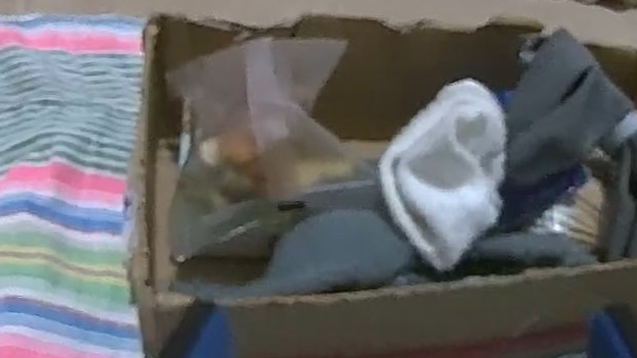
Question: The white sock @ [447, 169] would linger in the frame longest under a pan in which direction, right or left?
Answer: right

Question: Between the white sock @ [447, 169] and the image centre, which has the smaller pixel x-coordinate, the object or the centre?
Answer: the centre

